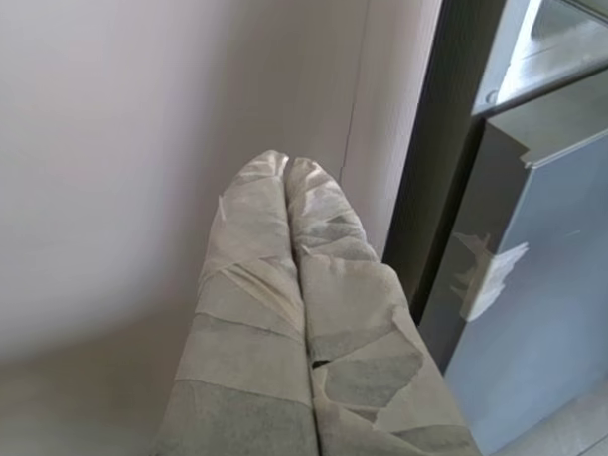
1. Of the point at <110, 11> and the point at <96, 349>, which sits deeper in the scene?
the point at <96, 349>
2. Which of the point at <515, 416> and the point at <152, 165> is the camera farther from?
the point at <515, 416>
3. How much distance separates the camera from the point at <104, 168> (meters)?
0.330 m
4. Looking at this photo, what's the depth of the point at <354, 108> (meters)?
0.447 m
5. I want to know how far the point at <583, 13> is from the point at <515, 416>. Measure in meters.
0.674 m
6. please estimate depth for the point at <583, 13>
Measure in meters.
0.511 m
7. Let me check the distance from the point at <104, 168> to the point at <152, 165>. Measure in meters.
0.030 m
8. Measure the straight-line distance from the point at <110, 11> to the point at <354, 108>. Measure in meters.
0.208 m
